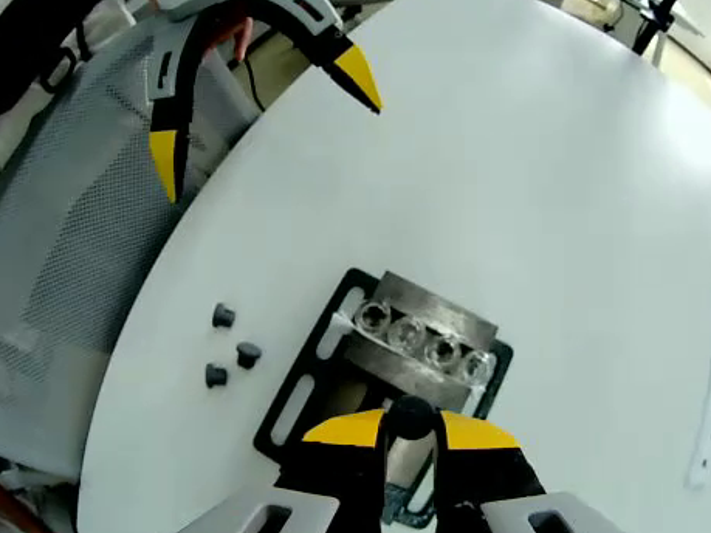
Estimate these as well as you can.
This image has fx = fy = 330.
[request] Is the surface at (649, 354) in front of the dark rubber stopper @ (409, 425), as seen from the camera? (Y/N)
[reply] N
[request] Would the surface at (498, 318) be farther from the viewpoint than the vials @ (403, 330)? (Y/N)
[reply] Y
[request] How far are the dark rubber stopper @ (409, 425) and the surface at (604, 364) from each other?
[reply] about 8.2 in
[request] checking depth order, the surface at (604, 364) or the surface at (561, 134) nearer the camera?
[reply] the surface at (604, 364)
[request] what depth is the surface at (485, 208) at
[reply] about 10.2 in
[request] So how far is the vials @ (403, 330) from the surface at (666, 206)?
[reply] about 14.2 in
